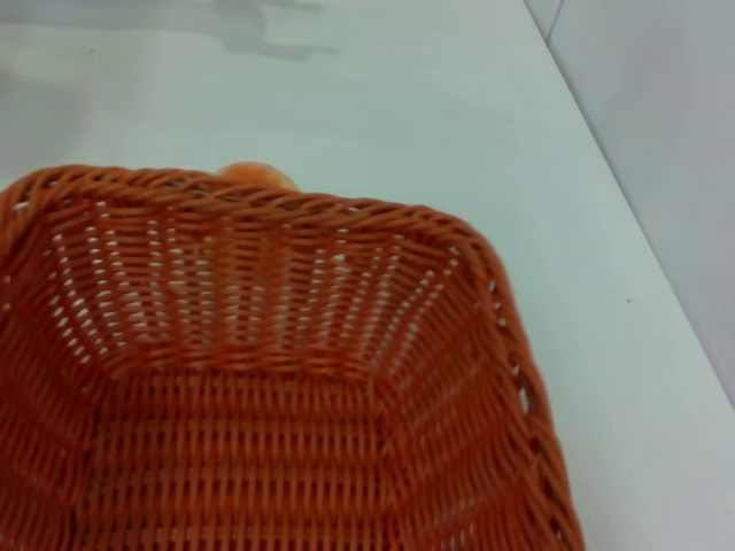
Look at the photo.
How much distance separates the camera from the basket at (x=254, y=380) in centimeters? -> 32.7cm
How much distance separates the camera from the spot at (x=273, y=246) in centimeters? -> 28.7cm
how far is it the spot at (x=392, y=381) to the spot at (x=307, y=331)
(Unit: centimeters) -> 4.8cm
